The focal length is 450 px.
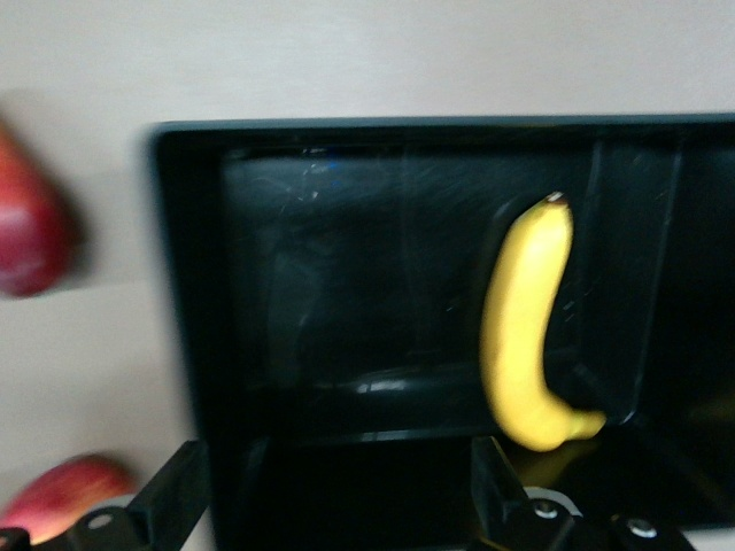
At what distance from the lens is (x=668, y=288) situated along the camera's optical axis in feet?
1.01

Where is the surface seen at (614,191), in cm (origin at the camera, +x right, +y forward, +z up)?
(16.6, 30.0, 6.1)

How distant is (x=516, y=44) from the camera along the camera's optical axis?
0.27 meters

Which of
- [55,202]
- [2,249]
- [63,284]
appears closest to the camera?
[2,249]

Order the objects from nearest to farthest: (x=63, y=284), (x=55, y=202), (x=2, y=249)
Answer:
(x=2, y=249) < (x=55, y=202) < (x=63, y=284)

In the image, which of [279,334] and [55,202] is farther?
[279,334]

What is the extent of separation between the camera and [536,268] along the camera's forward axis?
0.28 m

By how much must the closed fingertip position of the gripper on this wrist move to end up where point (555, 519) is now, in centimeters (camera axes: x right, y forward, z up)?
(5.2, -6.4, 0.8)

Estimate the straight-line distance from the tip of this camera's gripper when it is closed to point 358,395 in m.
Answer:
0.17

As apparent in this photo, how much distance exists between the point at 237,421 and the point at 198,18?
0.25m

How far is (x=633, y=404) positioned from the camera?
347mm

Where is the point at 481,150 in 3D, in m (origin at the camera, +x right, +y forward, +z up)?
(0.071, 0.286, 0.083)

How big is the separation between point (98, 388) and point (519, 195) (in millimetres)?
327

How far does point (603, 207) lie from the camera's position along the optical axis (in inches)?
11.93

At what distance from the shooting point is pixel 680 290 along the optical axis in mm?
301

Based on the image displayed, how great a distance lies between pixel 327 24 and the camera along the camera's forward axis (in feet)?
0.85

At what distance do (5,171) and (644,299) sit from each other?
1.355ft

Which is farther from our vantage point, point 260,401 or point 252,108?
point 260,401

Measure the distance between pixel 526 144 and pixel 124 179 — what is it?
25.5cm

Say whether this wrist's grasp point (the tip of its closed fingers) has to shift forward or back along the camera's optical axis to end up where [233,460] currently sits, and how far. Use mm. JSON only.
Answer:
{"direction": "forward", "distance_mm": 116}

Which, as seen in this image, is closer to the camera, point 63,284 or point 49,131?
point 49,131

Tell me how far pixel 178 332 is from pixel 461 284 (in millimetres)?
188

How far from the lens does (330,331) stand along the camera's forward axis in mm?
317

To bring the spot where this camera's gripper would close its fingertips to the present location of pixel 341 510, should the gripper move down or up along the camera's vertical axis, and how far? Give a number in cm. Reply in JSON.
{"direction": "down", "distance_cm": 8.5}

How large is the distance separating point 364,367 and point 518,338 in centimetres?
11.1

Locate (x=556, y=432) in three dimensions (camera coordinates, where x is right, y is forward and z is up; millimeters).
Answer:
(135, 323, -111)

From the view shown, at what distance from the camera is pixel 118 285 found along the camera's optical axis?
29.8 centimetres
